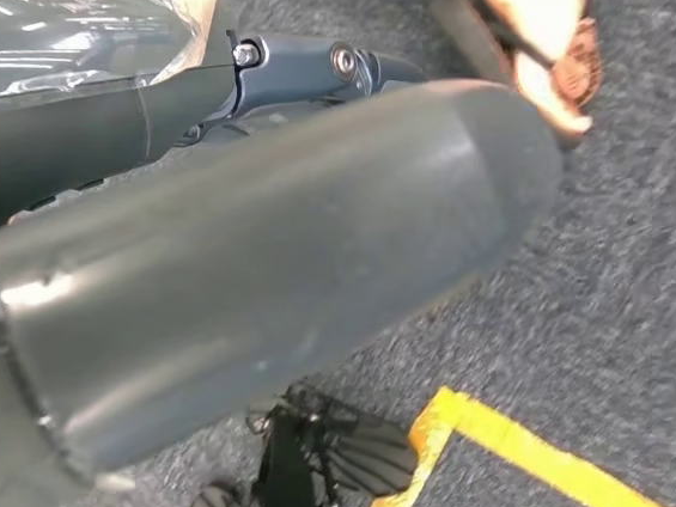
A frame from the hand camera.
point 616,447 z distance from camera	67.3 cm
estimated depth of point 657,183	66.6 cm
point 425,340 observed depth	72.4 cm
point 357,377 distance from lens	74.3 cm
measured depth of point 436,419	71.8 cm
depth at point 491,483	70.5 cm
